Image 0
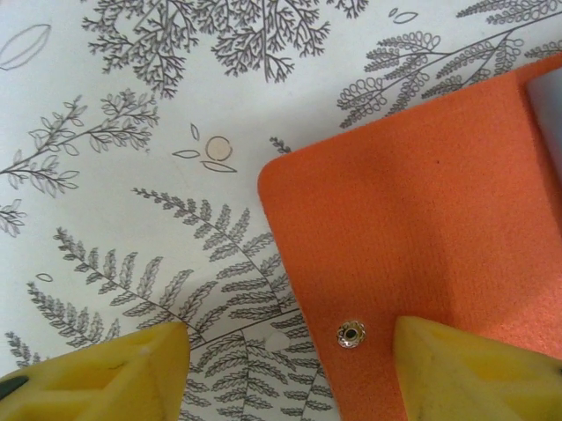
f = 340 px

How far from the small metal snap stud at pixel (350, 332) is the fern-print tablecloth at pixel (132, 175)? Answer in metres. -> 0.077
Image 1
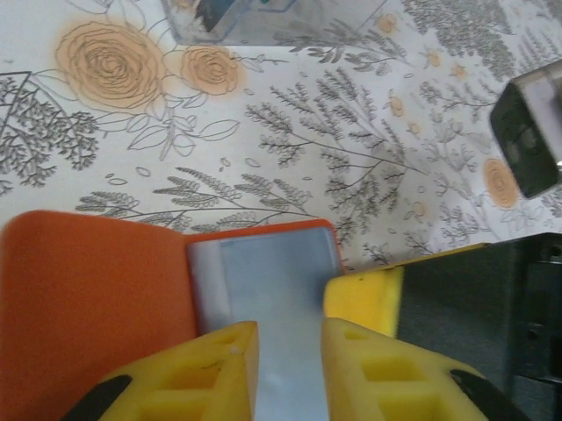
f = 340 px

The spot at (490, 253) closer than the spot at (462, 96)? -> yes
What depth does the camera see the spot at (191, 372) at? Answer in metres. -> 0.072
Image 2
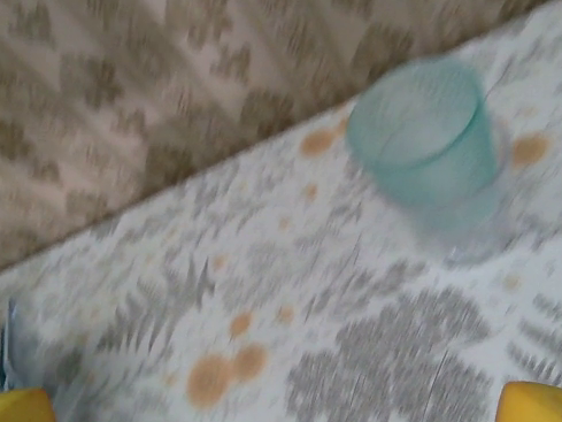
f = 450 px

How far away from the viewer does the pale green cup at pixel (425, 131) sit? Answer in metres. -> 0.262
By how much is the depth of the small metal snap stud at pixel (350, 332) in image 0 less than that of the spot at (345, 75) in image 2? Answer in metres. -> 0.410
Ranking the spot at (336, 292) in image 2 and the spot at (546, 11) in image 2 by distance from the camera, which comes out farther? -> spot at (546, 11) in image 2
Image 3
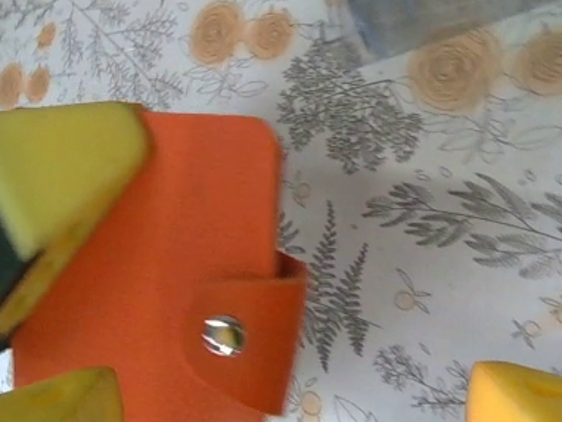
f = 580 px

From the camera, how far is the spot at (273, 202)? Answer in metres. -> 0.136
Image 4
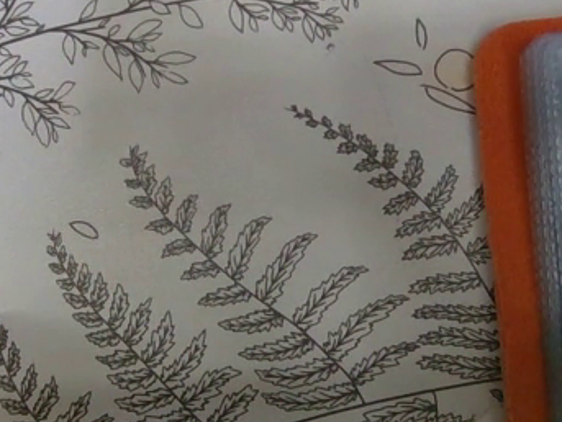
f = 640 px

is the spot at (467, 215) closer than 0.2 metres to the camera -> yes
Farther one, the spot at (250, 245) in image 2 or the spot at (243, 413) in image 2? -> spot at (250, 245) in image 2
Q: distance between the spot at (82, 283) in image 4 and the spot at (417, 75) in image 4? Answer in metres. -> 0.066
